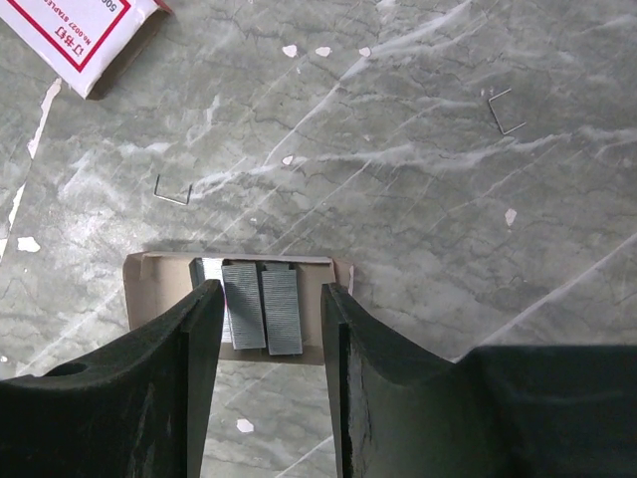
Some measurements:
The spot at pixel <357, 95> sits 143 mm from the camera.
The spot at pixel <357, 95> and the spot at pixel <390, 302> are 75 mm apart.
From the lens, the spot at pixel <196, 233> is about 156 mm away.
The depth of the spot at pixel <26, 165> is 150 mm.
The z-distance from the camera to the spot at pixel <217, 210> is 154 mm.
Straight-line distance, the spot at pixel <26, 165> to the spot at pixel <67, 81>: 40 mm.
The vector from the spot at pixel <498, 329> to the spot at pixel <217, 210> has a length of 112 mm.
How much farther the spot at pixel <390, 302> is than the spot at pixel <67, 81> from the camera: 31 mm.
